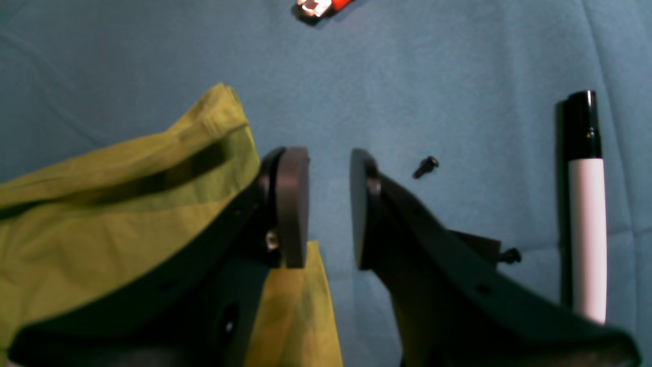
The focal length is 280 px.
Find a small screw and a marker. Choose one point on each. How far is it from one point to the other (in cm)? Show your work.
Small screw: pixel (429, 164), depth ≈ 17.9 cm
Marker: pixel (582, 144), depth ≈ 16.7 cm
Offset across the image ≈ 9.0 cm
Depth offset = 17.9 - 16.7 = 1.2 cm
Distance = √(offset across the image² + depth offset²) = √(9.0² + 1.2²) = 9.1 cm
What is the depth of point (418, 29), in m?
0.187
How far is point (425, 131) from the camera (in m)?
0.183
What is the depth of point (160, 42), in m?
0.189
